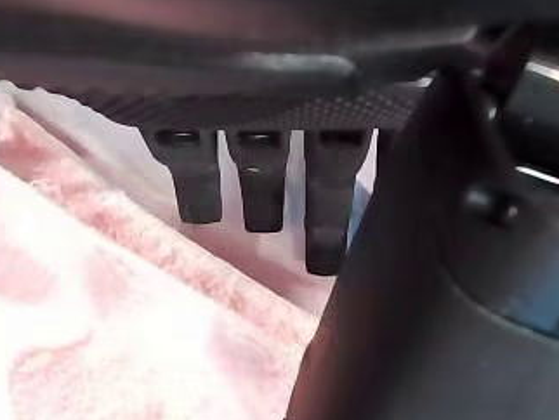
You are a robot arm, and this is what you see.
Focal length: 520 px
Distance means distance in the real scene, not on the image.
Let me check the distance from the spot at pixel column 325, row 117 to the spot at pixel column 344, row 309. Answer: about 3.5 centimetres
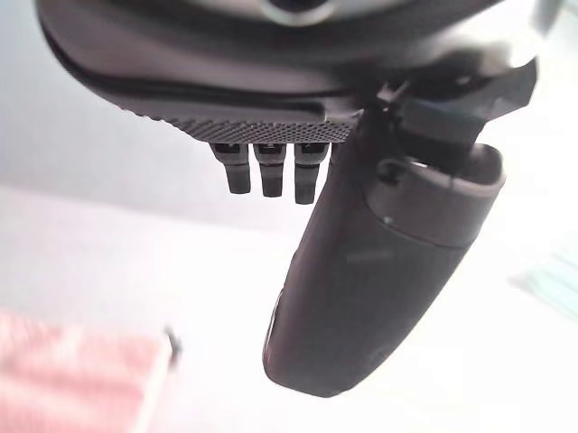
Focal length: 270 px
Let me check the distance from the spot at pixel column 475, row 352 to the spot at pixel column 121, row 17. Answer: about 90.5 centimetres
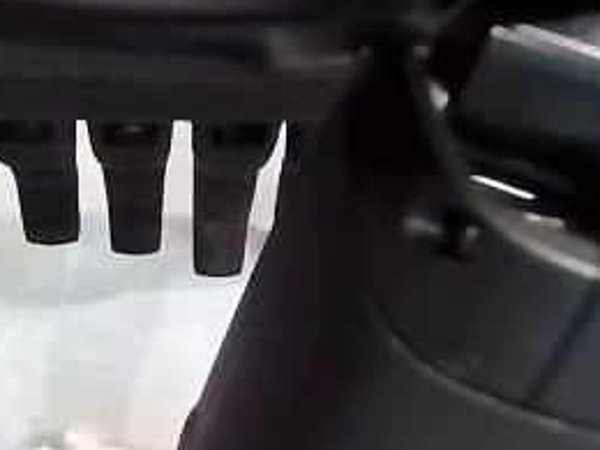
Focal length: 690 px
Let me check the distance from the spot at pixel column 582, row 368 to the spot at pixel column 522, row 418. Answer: about 0.6 centimetres
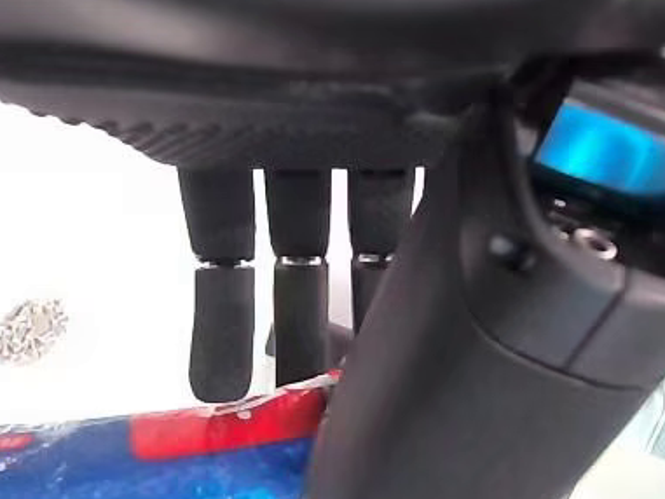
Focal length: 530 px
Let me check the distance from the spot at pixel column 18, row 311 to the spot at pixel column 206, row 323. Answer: about 34.2 centimetres
